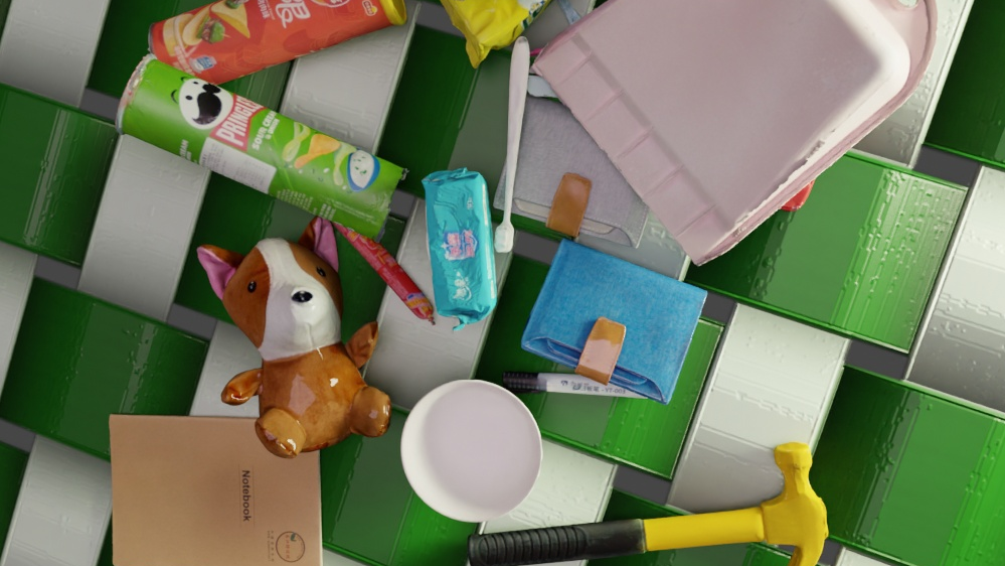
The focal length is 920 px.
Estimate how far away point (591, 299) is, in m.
0.752
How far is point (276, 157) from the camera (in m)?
0.744
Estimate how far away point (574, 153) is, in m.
0.762
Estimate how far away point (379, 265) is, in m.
0.812
